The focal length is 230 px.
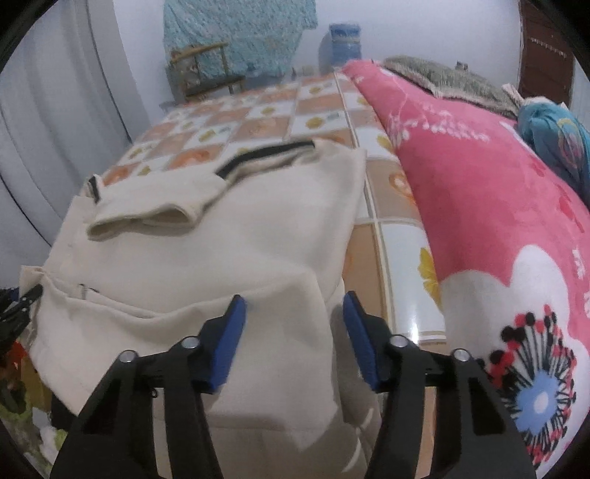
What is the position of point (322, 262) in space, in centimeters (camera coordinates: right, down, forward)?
(2.0, 1.2, 14.6)

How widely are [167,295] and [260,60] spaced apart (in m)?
2.105

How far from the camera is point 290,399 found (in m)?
0.099

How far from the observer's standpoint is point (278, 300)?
12.8cm

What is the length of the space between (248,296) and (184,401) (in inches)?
3.42

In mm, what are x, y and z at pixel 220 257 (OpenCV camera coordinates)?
(-55, 11, 169)

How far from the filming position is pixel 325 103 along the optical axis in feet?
1.302

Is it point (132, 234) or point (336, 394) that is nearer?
point (336, 394)

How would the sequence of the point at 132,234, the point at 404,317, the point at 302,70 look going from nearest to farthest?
the point at 404,317
the point at 132,234
the point at 302,70

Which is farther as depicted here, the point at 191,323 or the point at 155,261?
the point at 155,261

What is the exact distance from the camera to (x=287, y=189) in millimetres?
205

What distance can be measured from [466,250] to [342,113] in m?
0.320

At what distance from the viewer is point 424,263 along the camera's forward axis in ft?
0.494

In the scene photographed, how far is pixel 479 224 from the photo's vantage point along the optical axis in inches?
5.52

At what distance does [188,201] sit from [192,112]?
49.4cm

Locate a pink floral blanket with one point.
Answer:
[498, 206]

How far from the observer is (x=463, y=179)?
0.171 m

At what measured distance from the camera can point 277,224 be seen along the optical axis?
180mm
